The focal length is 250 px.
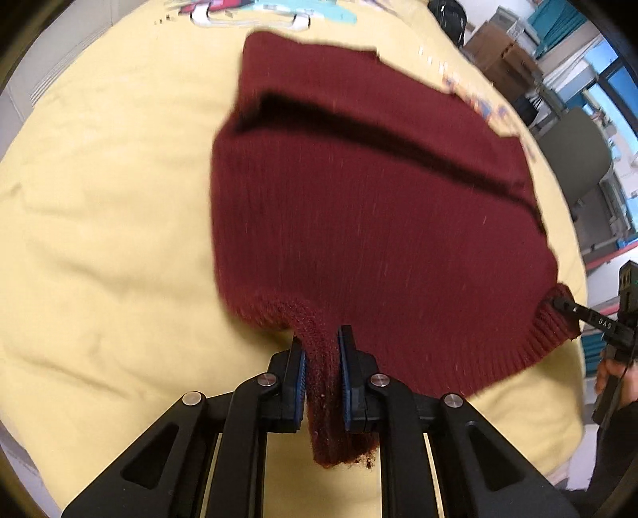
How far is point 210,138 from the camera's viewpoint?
0.150 meters

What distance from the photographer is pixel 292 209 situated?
15.7 cm

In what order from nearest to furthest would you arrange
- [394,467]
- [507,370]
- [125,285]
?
1. [394,467]
2. [125,285]
3. [507,370]

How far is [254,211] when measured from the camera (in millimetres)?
152

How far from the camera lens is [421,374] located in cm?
15.5

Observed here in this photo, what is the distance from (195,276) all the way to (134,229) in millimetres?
54

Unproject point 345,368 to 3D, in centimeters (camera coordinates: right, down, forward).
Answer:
(0.9, 3.8, 9.0)

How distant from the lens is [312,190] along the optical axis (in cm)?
16.0

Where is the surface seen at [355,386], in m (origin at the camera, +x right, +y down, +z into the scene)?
(0.012, 0.041, 0.078)

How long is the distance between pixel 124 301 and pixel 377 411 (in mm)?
145

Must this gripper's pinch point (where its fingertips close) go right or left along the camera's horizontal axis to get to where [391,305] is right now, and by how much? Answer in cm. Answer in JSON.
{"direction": "right", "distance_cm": 4.7}

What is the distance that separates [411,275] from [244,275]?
0.112 metres

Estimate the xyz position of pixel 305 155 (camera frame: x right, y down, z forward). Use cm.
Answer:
(-1.1, -8.2, 16.3)

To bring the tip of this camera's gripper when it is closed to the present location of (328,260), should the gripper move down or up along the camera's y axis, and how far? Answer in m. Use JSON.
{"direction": "up", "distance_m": 0.040}

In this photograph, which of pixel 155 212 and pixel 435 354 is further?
pixel 435 354

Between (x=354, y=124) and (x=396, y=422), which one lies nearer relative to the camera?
(x=396, y=422)

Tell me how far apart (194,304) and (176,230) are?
0.047 meters

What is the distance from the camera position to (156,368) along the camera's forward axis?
11.0cm

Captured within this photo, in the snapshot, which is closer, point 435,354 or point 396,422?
point 396,422

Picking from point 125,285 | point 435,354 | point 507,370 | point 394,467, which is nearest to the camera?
point 394,467

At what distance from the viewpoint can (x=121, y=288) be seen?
0.368 ft

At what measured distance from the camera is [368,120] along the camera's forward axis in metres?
0.173

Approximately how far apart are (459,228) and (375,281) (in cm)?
10.5

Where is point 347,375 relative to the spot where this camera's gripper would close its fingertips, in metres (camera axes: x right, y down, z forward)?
(0.010, 0.005, -0.046)

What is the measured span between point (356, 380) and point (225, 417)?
47 millimetres

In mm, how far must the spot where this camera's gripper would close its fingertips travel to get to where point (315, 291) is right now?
29

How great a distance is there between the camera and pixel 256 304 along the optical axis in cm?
13.0
